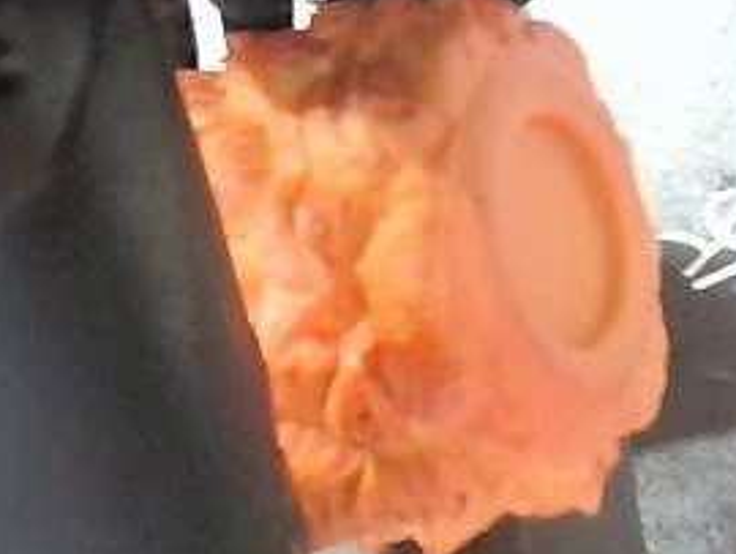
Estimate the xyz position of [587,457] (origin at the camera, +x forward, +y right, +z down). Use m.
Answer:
(0.106, 0.026, 0.021)

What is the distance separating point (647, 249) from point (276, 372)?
0.056 meters

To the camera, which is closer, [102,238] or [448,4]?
[102,238]

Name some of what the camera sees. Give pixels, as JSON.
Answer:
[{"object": "pineapple", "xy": [432, 287]}]

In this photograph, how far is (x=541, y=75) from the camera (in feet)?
0.337

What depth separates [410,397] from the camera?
0.299 feet

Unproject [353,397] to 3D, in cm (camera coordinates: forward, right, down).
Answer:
(8.9, -0.2, 1.2)

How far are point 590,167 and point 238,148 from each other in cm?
4.5

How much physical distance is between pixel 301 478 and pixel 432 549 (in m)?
0.021

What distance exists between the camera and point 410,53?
0.311ft

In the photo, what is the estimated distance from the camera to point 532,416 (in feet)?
0.325

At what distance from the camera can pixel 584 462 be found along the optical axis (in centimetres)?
10.6

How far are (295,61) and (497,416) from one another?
0.047 meters

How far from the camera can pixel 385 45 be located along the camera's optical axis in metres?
0.096

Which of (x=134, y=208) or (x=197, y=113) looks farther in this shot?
(x=197, y=113)

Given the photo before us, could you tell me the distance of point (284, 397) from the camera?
3.42 inches

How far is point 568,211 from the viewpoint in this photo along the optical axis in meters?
0.104
